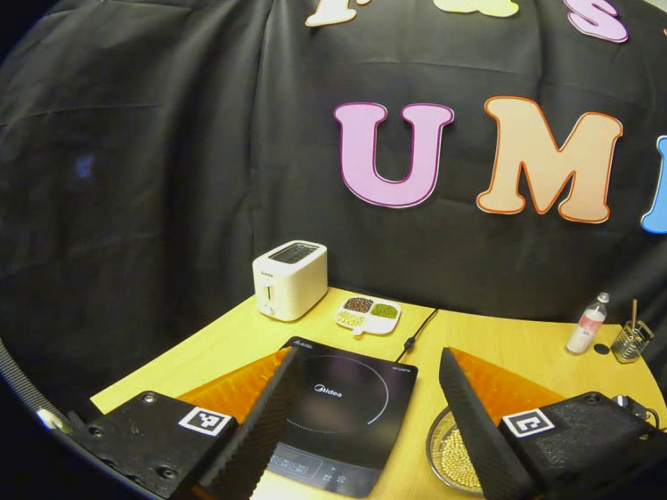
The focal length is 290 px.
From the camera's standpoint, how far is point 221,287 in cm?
90.2

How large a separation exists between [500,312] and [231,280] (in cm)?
81.9

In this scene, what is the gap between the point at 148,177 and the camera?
63.2cm

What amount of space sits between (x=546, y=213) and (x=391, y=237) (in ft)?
1.244

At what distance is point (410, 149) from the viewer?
568 millimetres

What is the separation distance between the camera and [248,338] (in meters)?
0.617

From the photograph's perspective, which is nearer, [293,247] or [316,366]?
[316,366]

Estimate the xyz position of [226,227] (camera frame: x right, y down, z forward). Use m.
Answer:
(-0.337, -0.075, 0.848)

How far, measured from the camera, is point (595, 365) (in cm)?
39.1

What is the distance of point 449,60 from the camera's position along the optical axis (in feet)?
1.477

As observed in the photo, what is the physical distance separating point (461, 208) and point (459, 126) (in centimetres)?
20.7

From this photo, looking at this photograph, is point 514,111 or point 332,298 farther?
point 332,298

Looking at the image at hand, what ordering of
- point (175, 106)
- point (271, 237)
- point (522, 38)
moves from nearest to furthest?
point (522, 38) < point (175, 106) < point (271, 237)

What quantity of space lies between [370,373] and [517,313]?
0.433 metres

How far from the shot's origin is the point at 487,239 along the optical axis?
0.580m

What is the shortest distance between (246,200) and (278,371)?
2.634 feet

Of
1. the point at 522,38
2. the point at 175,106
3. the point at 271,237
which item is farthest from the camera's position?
the point at 271,237

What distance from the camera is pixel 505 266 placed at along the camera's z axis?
0.586 metres

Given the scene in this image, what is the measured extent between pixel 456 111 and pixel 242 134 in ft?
2.010

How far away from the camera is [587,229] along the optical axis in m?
0.457

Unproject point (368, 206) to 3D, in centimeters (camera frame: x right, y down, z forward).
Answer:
(8.3, -11.9, 68.1)

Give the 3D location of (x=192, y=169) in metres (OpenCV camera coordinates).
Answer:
(-0.416, -0.252, 0.726)
